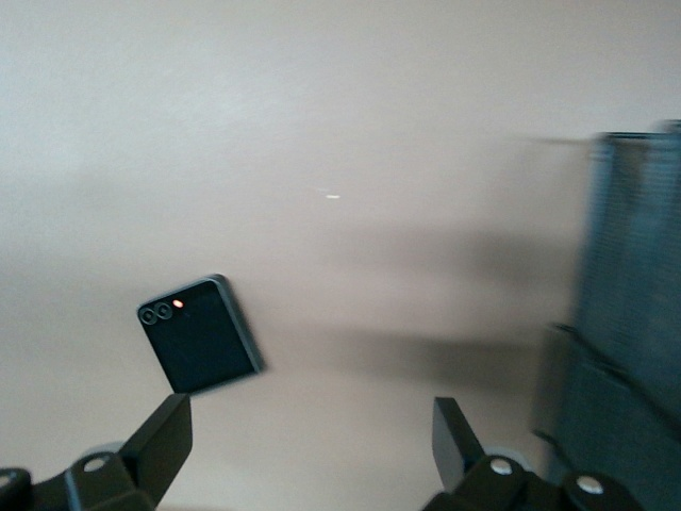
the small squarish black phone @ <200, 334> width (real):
74 mm
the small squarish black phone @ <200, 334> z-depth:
308 mm
